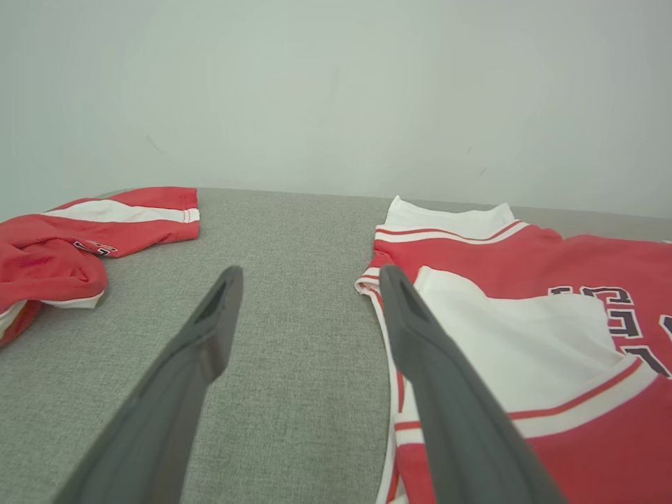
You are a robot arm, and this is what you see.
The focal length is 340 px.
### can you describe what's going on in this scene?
two dark gripper fingers reach out over a flat grey surface with a plain pale wall behind it. red and white clothing or fabric lies on both the left and right sides, with a clear patch of surface in between.

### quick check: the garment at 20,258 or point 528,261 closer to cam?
the garment at 20,258

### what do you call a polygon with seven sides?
a heptagon

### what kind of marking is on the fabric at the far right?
it has blocky dark letters or shapes with pale outlines.

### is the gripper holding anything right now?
no, nothing

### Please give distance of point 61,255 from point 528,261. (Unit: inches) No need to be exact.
15 in

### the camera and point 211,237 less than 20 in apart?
yes

